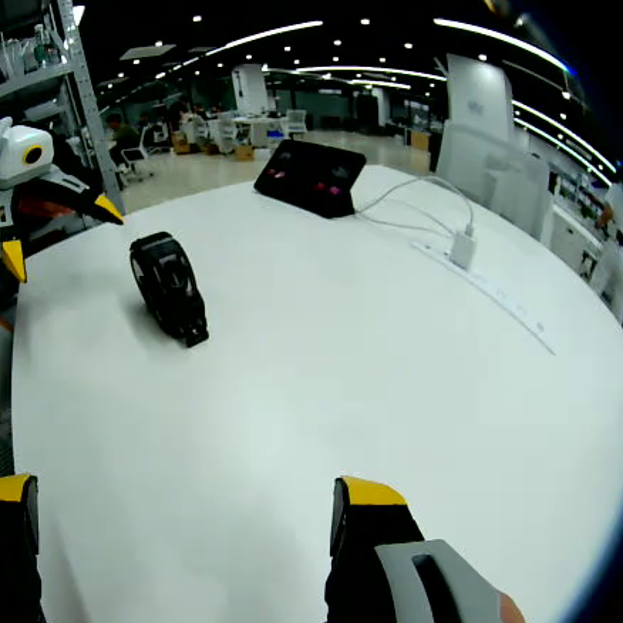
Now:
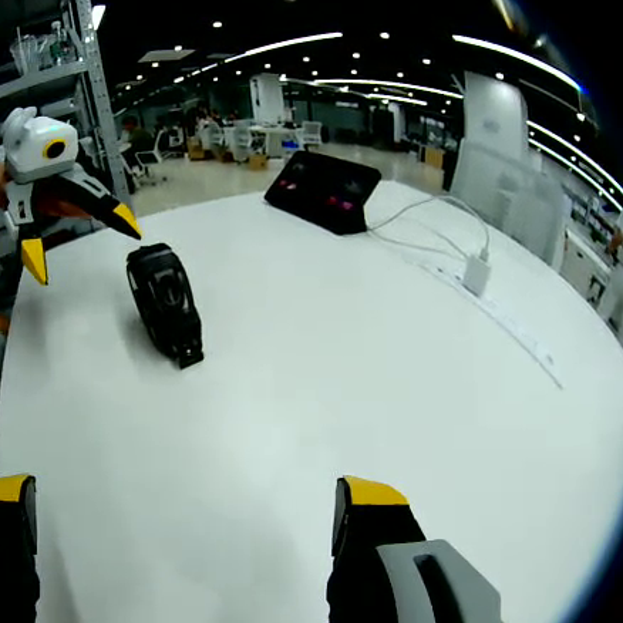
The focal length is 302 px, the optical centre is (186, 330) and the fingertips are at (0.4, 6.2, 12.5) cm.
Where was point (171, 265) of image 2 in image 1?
[173, 250]
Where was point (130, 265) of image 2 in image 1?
[133, 253]
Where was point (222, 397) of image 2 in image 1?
[224, 383]
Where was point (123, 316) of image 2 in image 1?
[128, 302]
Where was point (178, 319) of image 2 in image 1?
[182, 301]
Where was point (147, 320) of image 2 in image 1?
[151, 305]
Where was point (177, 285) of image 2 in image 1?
[180, 268]
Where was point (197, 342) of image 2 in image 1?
[202, 321]
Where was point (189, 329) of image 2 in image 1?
[194, 310]
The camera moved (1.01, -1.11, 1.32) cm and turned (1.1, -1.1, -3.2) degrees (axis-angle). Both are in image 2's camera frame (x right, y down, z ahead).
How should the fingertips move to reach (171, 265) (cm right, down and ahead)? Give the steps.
In image 1: (173, 250)
Lens distortion: small
With the camera's turn undone = (173, 250) rotated by (-1.1, 1.1, 3.2) degrees = (183, 256)
Disparity in x = 183 - 171 = 12 px
Pixels from centre = 183 - 186 = -3 px
Depth = (focal length * move right - pixels from centre * move ahead) / disparity = (302 * 1.01 - (-3) * 1.32) / 12 = (305.02 - (-3.96)) / 12 = 308.98 / 12 = 25.7 cm
Right of the camera = (x - centre x) * depth / focal length = (171 - 186) * 25.7 / 302 = -1.3 cm
Down from the camera = (y - centre y) * depth / focal length = (265 - 330) * 25.7 / 302 = -5.5 cm
Offset = (right, down, depth) - fingertips = (-1.3, -5.5, 25.7) - (0.4, 6.2, 12.5) = (-1.7, -11.7, 13.2) cm
Is that point where the fingertips would close? no
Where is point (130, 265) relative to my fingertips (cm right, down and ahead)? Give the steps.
In image 1: (133, 253)
Lens distortion: small
With the camera's turn undone = (133, 253) rotated by (-1.1, 1.1, 3.2) degrees = (143, 257)
Disparity in x = 143 - 130 = 13 px
Pixels from centre = 143 - 186 = -43 px
Depth = (focal length * move right - pixels from centre * move ahead) / disparity = (302 * 1.01 - (-43) * 1.32) / 13 = (305.02 - (-56.76)) / 13 = 361.78 / 13 = 27.8 cm
Right of the camera: about -5.3 cm
Down from the camera: about -6.2 cm
Offset = (right, down, depth) - fingertips = (-5.3, -6.2, 27.8) - (0.4, 6.2, 12.5) = (-5.7, -12.4, 15.3) cm
Is that point where the fingertips would close? no
